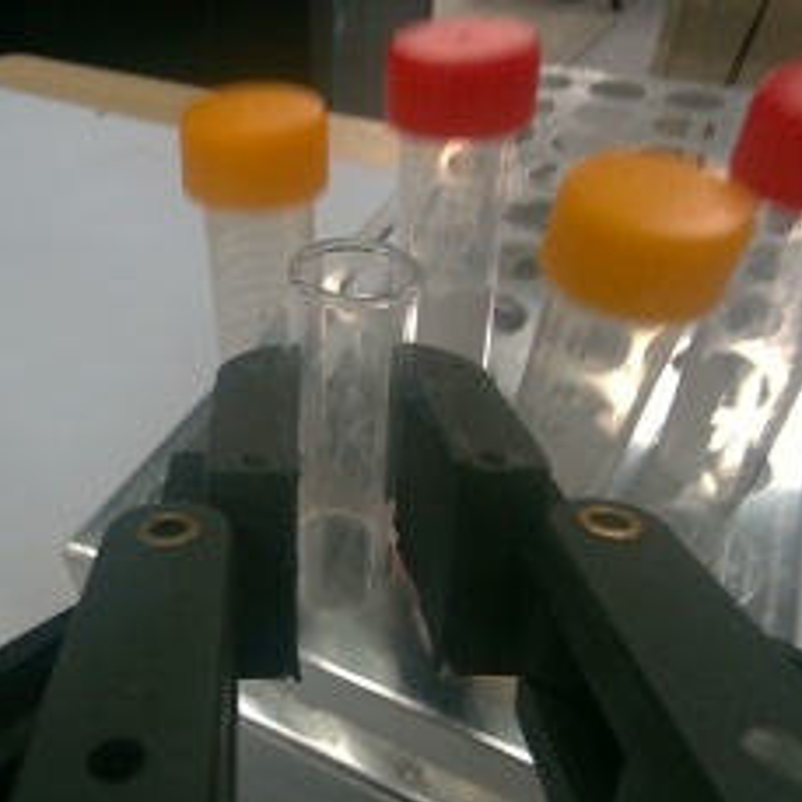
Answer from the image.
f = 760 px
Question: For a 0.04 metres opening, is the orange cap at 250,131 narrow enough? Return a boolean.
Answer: True

